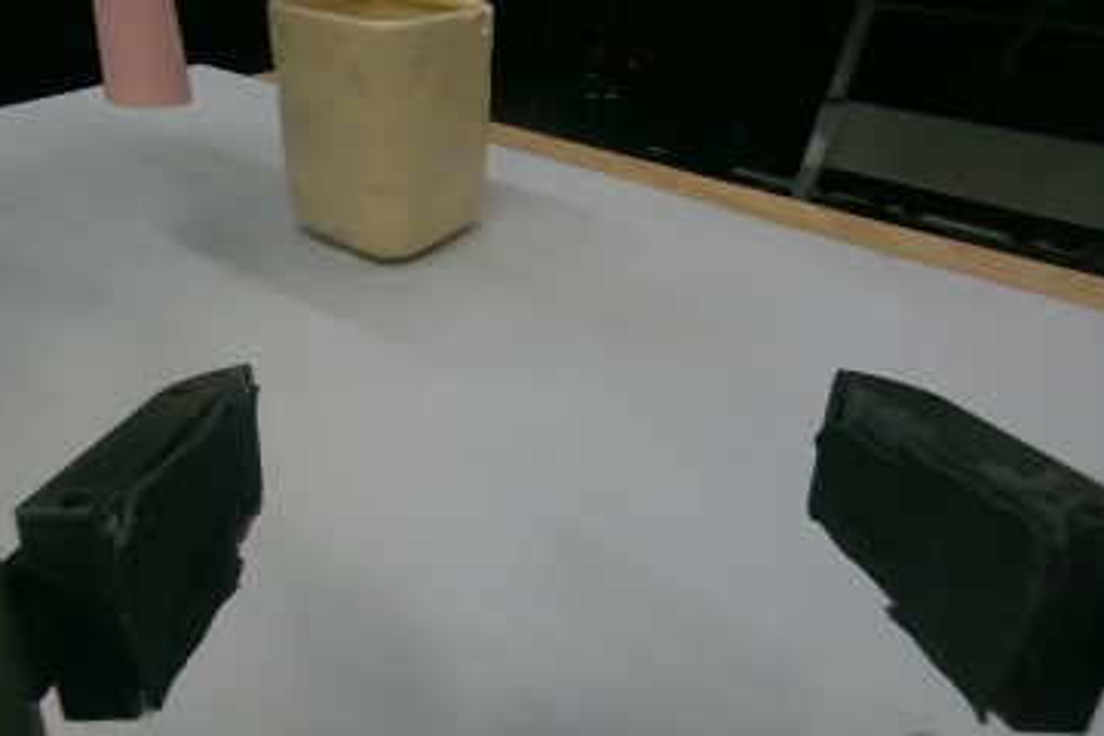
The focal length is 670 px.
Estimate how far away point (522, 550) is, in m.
0.198
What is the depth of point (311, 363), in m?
0.268
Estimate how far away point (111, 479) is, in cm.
6.4
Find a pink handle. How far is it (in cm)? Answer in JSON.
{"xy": [142, 47], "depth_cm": 23.7}
